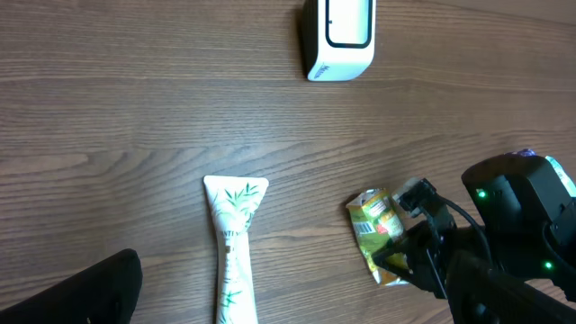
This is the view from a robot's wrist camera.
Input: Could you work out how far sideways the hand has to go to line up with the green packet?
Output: 11.6 cm to the right
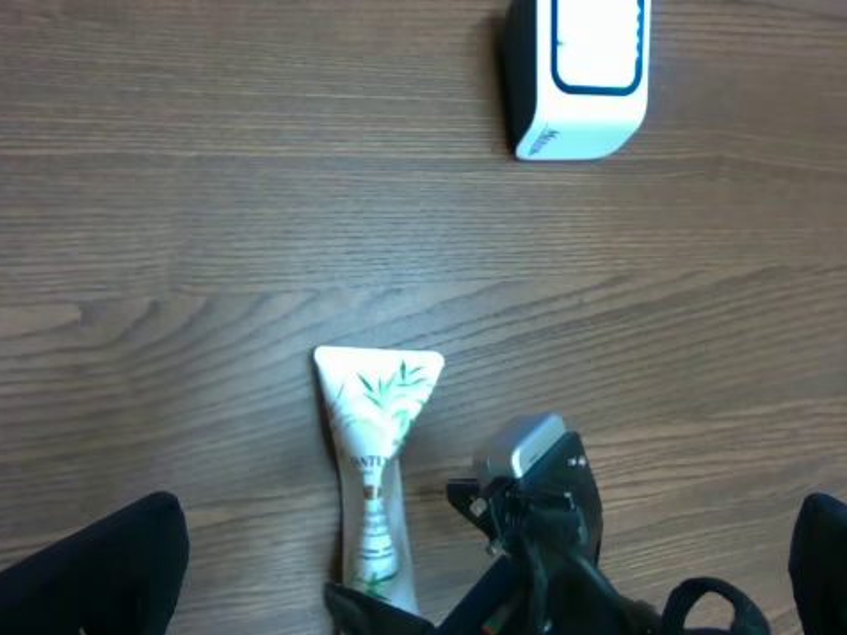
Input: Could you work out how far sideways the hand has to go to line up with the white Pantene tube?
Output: 6.6 cm to the left
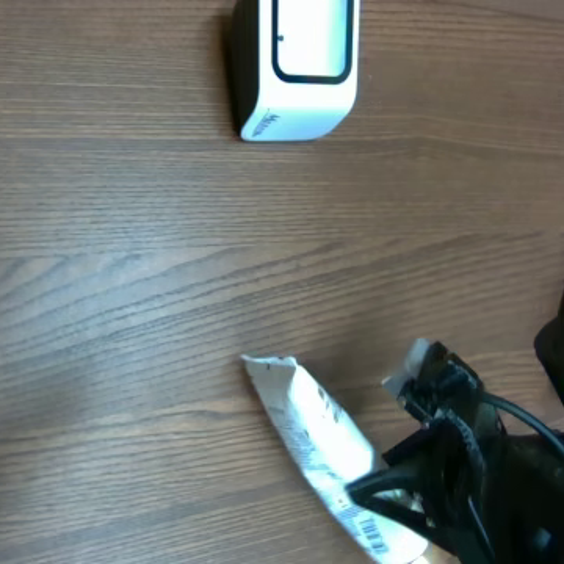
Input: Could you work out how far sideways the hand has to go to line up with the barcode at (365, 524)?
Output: 12.2 cm to the right
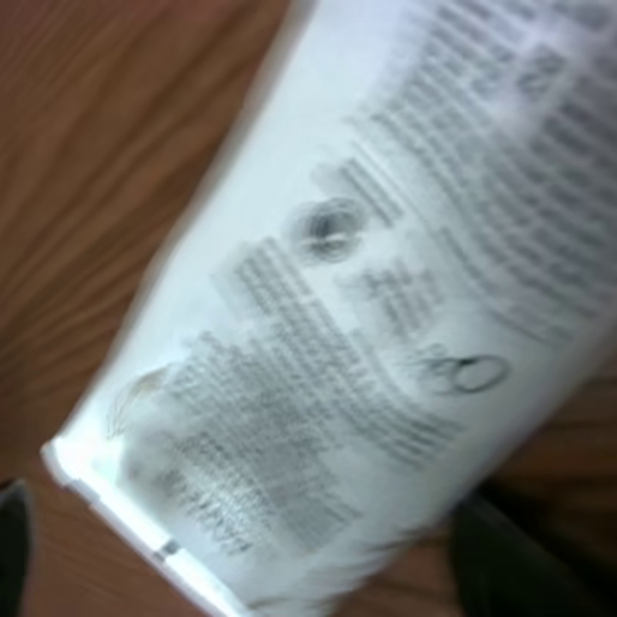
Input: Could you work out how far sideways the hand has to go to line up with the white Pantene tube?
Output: 3.7 cm to the right
